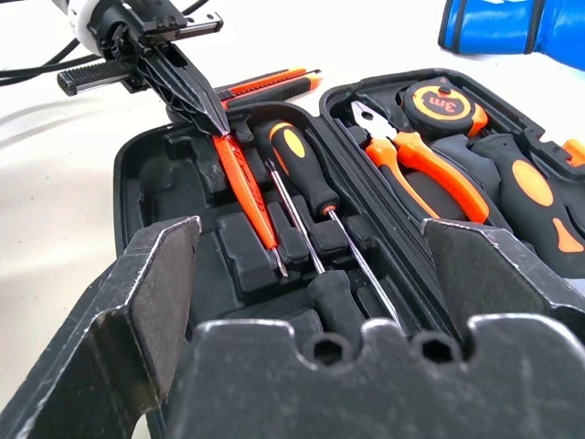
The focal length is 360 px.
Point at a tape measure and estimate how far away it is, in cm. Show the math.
Location: (440, 112)
Opposite edges: (410, 86), (470, 136)
Size in the image = √((470 - 410)² + (136 - 86)²) = 78 px
Real size ≈ 5.0 cm
Depth = focal length · real size / size in the image = 360 · 5.0 / 78 = 23.1 cm
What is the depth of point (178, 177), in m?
0.20
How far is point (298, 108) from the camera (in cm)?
21.3
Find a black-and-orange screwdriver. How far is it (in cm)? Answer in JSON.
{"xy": [240, 177], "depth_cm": 17.9}
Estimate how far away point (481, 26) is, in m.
0.32
